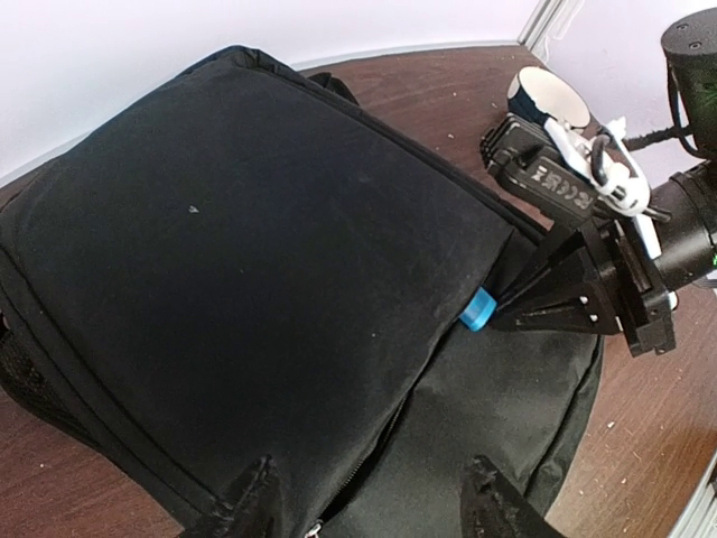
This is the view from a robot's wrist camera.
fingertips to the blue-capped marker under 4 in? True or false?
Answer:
false
